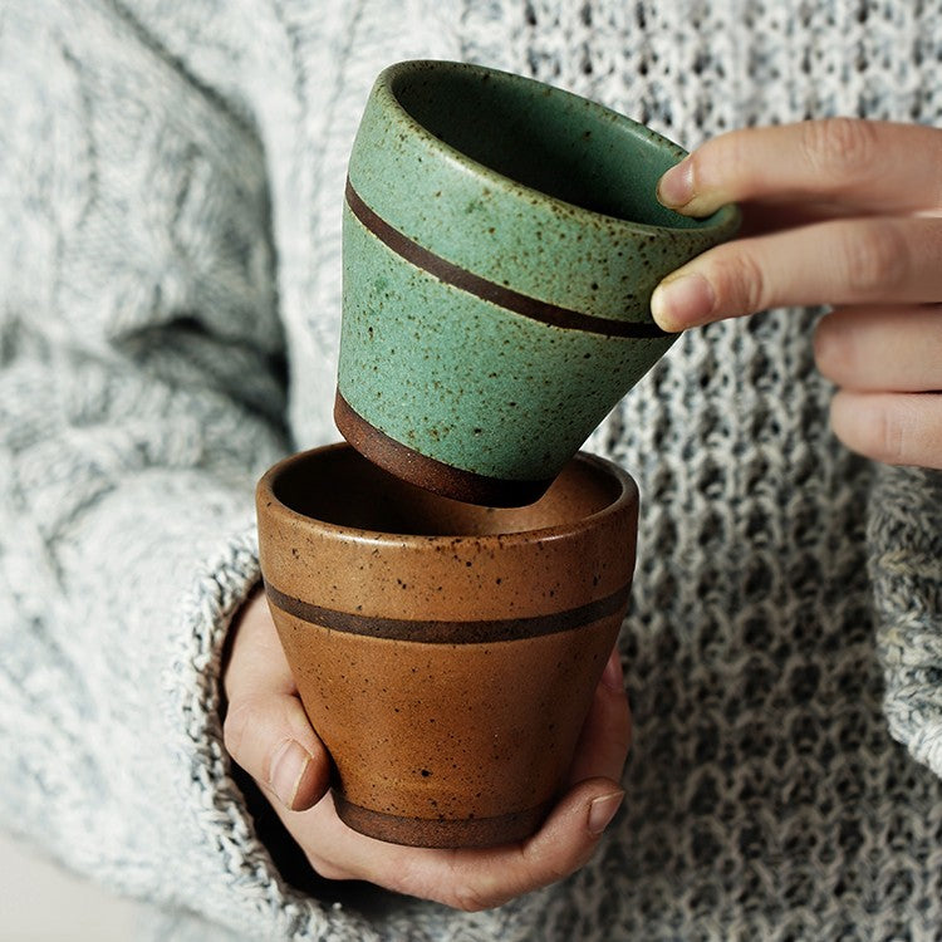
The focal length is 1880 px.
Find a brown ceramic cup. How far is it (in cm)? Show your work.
Pixel: (445, 637)
Endpoints: (351, 449), (505, 840)
Span in pixels = sqrt((505 - 351)^2 + (840 - 449)^2) = 420 px
True span: about 8.6 cm
Depth = focal length * true span / span in pixels = 1880 * 8.6 / 420 = 38.5 cm
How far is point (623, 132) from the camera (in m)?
0.412
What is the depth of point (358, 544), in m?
0.369
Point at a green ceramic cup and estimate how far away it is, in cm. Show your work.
Pixel: (500, 276)
Endpoints: (459, 499), (530, 81)
Span in pixels = sqrt((530 - 459)^2 + (499 - 81)^2) = 424 px
True span: about 8.5 cm
Depth = focal length * true span / span in pixels = 1880 * 8.5 / 424 = 37.7 cm
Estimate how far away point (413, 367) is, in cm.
38.0
